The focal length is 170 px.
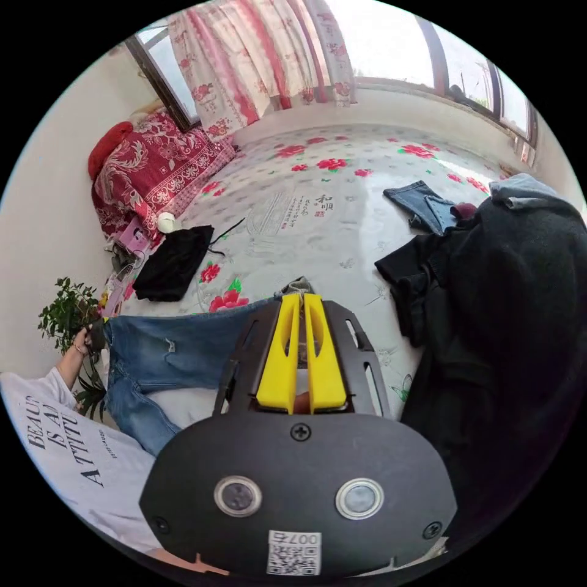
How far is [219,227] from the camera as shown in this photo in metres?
0.732

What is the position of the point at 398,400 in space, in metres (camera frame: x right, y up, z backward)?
(0.227, -0.215, -0.289)

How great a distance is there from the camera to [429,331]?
276 millimetres

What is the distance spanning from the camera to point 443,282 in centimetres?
30.0

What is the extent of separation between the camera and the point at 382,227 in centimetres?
48.8

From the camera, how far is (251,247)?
0.601m

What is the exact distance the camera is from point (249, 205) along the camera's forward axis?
745mm

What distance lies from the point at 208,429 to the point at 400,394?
39.4 cm

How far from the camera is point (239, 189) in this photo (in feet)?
2.833

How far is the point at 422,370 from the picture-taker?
0.264 m

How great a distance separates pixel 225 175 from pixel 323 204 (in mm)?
984

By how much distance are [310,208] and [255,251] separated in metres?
0.272

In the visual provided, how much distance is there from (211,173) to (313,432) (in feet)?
5.514

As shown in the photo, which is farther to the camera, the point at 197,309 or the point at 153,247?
the point at 153,247

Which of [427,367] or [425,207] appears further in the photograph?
[425,207]

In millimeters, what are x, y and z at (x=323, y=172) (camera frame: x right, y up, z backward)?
(158, 642, -725)

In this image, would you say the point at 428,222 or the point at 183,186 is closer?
the point at 428,222

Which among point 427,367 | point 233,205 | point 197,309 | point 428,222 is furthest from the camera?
point 233,205

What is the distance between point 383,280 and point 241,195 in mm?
835

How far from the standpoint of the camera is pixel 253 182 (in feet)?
2.824

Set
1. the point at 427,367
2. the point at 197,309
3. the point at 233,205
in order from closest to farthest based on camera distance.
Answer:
the point at 427,367, the point at 197,309, the point at 233,205

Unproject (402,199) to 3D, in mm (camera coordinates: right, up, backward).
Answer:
(406, 366, -495)

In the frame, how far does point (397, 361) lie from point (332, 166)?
937 mm
